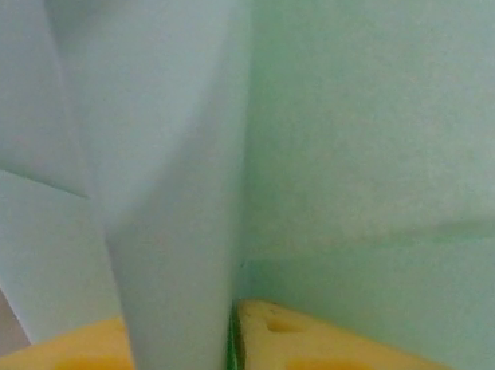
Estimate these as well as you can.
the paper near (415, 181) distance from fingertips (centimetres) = 4.2
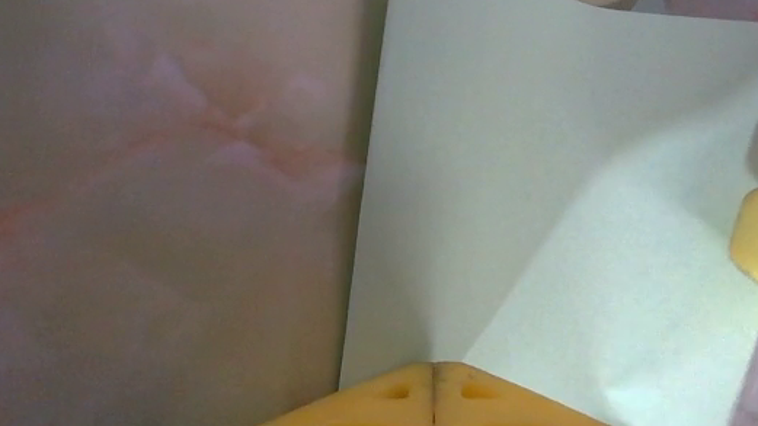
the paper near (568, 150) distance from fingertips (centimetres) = 4.4
